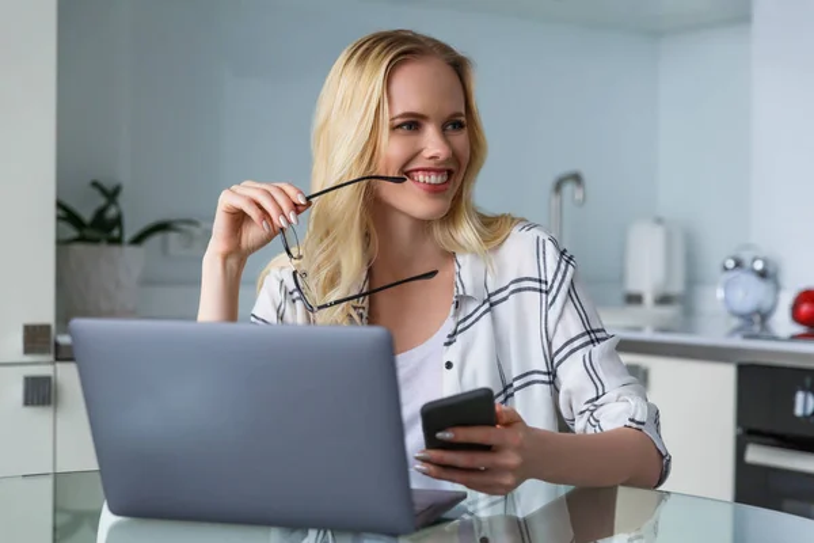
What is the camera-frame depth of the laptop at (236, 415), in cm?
105.8
